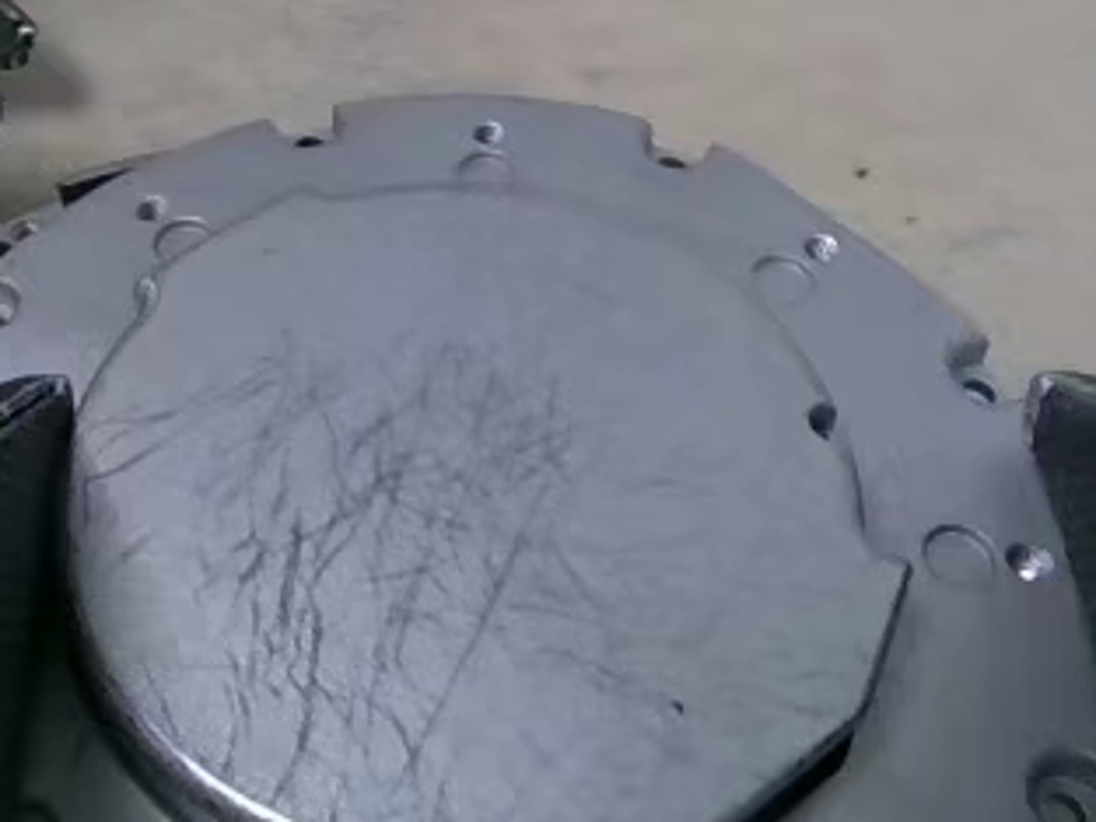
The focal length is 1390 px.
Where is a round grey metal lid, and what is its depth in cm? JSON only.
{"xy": [569, 708], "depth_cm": 7.9}
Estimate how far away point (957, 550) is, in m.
0.090
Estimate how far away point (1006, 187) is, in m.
0.147
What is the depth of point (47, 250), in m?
0.110
